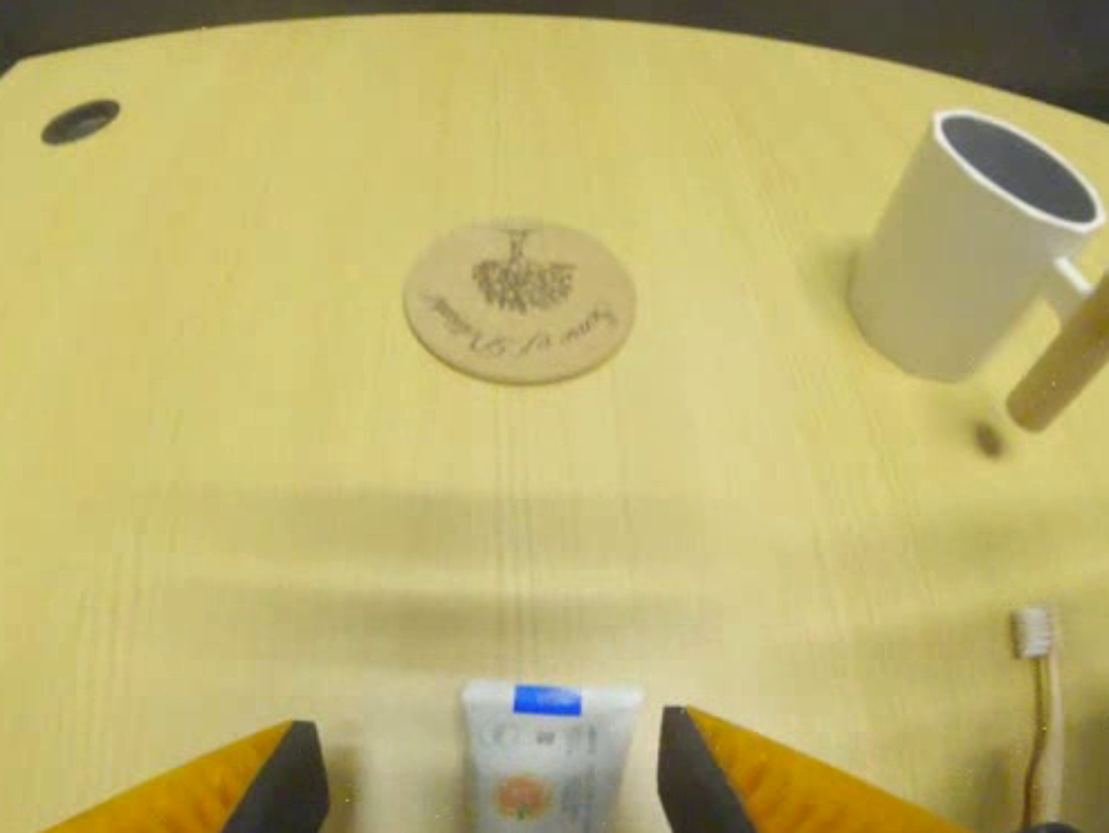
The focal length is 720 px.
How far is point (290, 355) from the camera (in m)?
0.27
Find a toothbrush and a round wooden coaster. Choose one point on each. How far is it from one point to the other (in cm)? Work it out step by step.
Toothbrush: at (1036, 629), depth ≈ 18.5 cm
Round wooden coaster: at (517, 293), depth ≈ 28.9 cm
Gap in the image plane ≈ 22.9 cm
Depth gap = 28.9 - 18.5 = 10.4 cm
Total distance = √(gap in the image plane² + depth gap²) = √(22.9² + 10.4²) = 25.2 cm
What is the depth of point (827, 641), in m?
0.20
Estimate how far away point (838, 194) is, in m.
0.34
